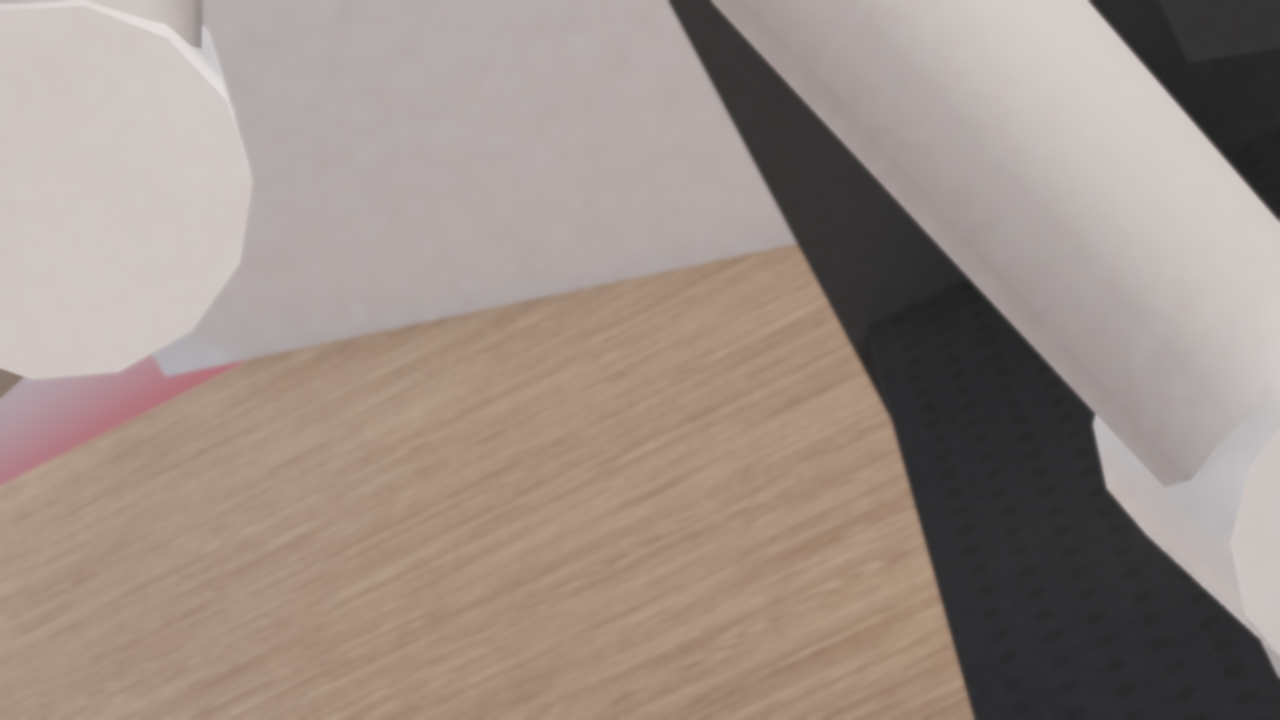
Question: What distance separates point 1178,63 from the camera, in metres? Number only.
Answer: 1.30

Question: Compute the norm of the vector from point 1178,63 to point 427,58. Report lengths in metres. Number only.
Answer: 3.23

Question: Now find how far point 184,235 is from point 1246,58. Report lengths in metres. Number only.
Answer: 0.86

